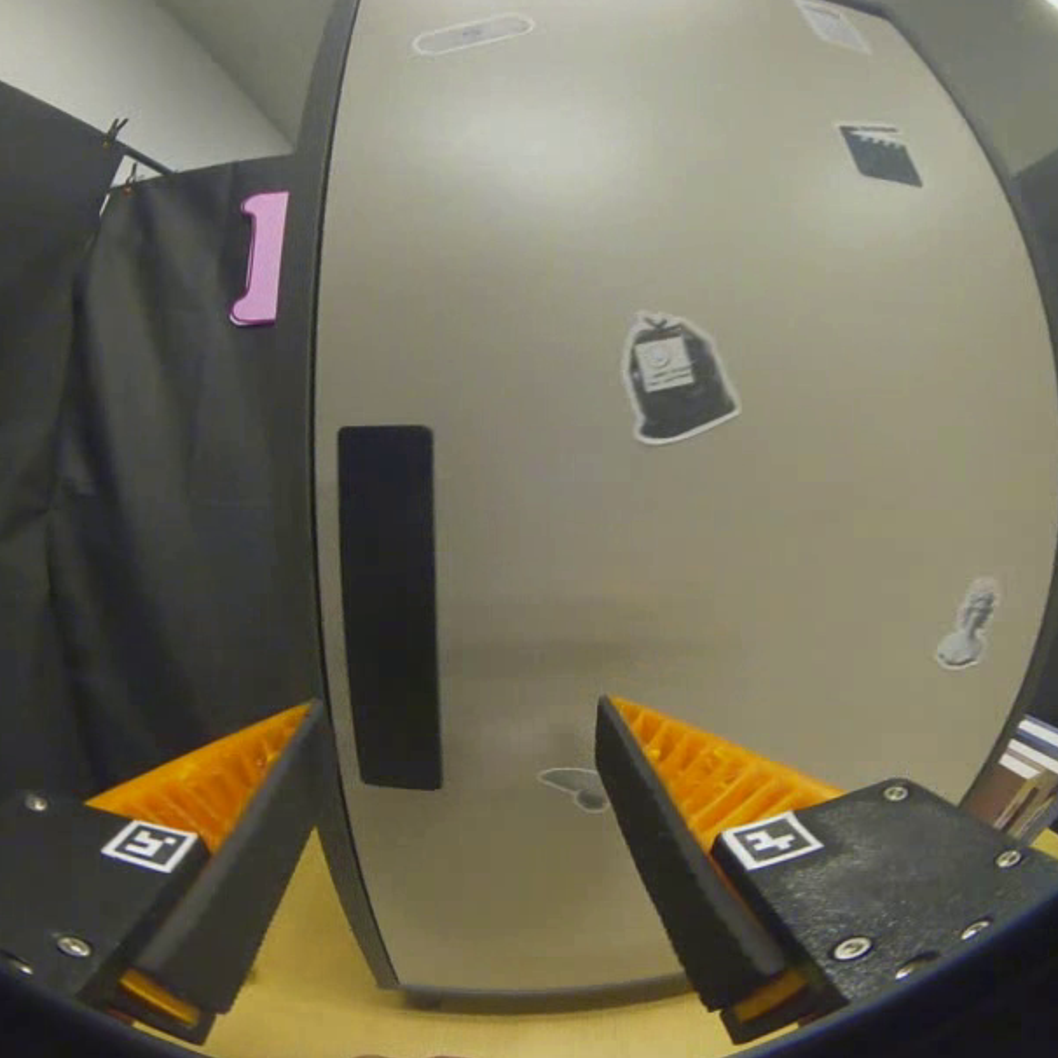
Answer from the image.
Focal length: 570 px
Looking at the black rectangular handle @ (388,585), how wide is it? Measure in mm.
Around 32 mm across.
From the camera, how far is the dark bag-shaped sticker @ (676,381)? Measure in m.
Its depth is about 0.182 m.
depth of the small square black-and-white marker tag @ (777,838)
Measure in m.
The small square black-and-white marker tag @ (777,838) sits about 0.064 m away.
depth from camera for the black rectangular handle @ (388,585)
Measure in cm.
18.1 cm, roughly.
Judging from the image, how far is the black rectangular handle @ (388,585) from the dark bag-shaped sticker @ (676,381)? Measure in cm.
They're about 12.2 cm apart.
